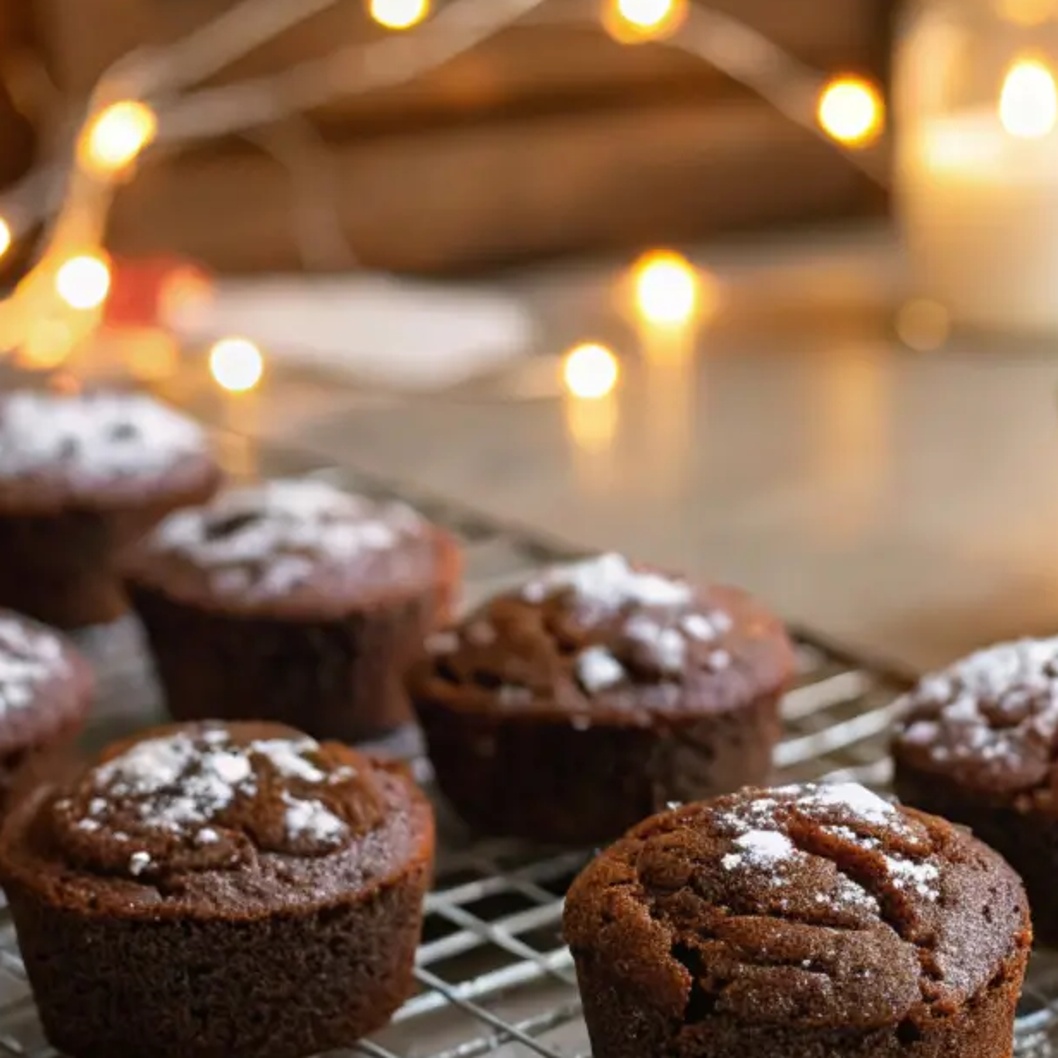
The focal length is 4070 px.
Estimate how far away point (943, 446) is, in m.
0.98
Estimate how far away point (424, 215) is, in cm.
109.7
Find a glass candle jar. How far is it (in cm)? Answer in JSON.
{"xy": [1031, 116], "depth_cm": 108.0}
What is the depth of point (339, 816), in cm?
67.4
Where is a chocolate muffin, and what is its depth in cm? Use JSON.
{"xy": [797, 976], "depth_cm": 63.3}
